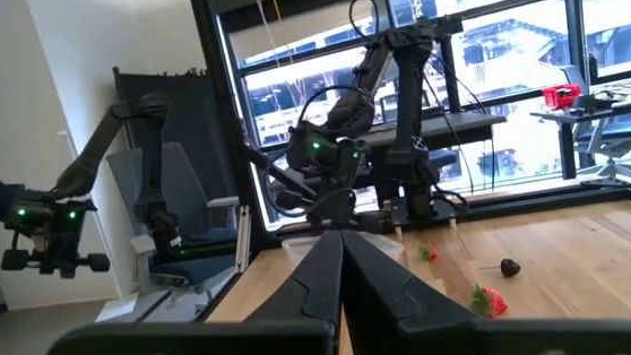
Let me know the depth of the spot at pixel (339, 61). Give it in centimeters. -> 315.0 centimeters
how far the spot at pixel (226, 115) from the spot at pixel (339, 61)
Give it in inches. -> 100.6 inches
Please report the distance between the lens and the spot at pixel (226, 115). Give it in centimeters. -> 77.5 centimeters
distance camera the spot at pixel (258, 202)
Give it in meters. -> 0.801 meters
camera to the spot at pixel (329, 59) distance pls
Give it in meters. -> 3.165 meters
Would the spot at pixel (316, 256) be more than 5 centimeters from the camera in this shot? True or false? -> true
